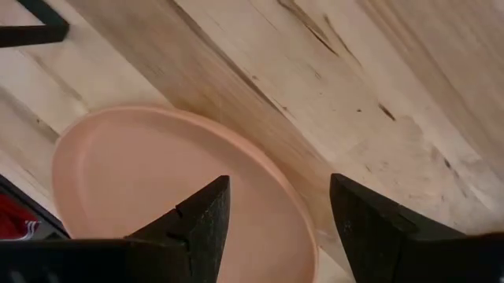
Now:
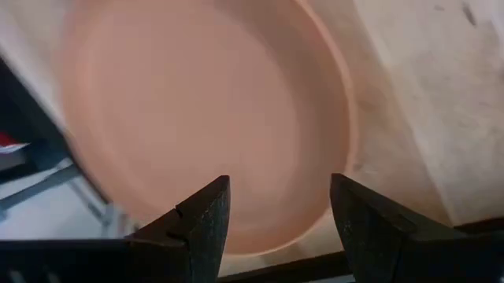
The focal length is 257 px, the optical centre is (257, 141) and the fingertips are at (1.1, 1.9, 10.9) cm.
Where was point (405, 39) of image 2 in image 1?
[338, 136]
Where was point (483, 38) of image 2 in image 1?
[406, 128]
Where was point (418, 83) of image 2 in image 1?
[361, 167]
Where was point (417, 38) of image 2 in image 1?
[348, 133]
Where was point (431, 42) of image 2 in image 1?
[361, 135]
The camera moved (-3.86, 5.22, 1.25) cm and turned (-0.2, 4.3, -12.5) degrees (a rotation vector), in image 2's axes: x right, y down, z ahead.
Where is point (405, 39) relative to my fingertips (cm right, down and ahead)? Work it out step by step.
Match in image 1: (338, 136)
Lens distortion: small
With the camera's turn undone = (338, 136) rotated by (0.2, -4.3, 12.5) degrees = (317, 150)
Parallax in y = 150 - 39 = 111 px
Pixels from centre = 150 - 141 = 9 px
Depth = (focal length × move down - pixels from centre × move ahead) / parallax = (257 × 5.22 - 9 × 1.25) / 111 = (1341.54 - 11.25) / 111 = 1330.29 / 111 = 12.0 cm
Right of the camera = (x - centre x) × depth / focal length = (405 - 257) × 12.0 / 257 = 6.9 cm
Down from the camera = (y - centre y) × depth / focal length = (39 - 141) × 12.0 / 257 = -4.8 cm
From the fingertips = (right, down, depth) - fingertips = (6.9, -4.8, 12.0) - (1.1, 1.9, 10.9) = (5.8, -6.7, 1.1) cm
Would closing now pinch that exact spot? no
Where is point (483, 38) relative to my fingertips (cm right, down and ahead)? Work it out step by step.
Match in image 1: (406, 128)
Lens distortion: small
With the camera's turn undone = (406, 128) rotated by (0.2, -4.3, 12.5) degrees = (381, 157)
Parallax in y = 157 - 38 = 119 px
Pixels from centre = 157 - 141 = 16 px
Depth = (focal length × move down - pixels from centre × move ahead) / parallax = (257 × 5.22 - 16 × 1.25) / 119 = (1341.54 - 20) / 119 = 1321.54 / 119 = 11.1 cm
Right of the camera = (x - centre x) × depth / focal length = (483 - 257) × 11.1 / 257 = 9.8 cm
Down from the camera = (y - centre y) × depth / focal length = (38 - 141) × 11.1 / 257 = -4.4 cm
From the fingertips = (right, down, depth) - fingertips = (9.8, -4.4, 11.1) - (1.1, 1.9, 10.9) = (8.7, -6.3, 0.2) cm
Would closing now pinch that exact spot? no
